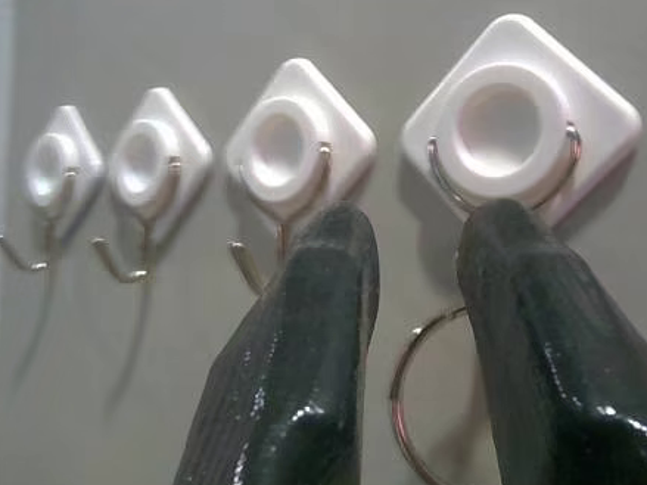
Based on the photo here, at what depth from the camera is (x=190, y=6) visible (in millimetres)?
196

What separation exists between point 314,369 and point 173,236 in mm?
141

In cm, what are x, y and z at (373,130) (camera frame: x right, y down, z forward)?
(1.3, -2.8, 14.8)

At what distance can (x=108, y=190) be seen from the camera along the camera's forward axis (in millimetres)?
219

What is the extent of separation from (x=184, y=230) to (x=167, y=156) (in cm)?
2.4

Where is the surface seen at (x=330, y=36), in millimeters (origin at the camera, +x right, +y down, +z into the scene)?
(2, -56, 158)

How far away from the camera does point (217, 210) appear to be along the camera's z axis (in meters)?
0.183

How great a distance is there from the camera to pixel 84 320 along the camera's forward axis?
0.736ft

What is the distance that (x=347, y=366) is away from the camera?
64mm

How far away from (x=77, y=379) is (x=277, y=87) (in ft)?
0.434

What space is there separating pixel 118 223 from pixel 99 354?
0.046 m

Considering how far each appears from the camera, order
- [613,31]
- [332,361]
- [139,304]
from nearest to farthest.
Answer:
1. [332,361]
2. [613,31]
3. [139,304]

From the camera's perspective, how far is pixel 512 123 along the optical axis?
0.123m

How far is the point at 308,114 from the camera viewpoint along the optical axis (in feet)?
0.508

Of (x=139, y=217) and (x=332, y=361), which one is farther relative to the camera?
(x=139, y=217)

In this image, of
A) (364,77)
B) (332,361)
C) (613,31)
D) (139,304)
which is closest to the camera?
(332,361)

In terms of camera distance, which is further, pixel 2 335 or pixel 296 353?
pixel 2 335

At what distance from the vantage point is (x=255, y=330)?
0.227ft

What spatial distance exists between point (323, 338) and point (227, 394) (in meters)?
0.011

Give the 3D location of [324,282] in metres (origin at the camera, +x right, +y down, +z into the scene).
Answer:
(0.000, 0.005, 0.072)

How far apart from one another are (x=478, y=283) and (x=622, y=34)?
2.39 inches

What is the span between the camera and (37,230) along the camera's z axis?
24.7cm

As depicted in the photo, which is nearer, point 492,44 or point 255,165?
point 492,44
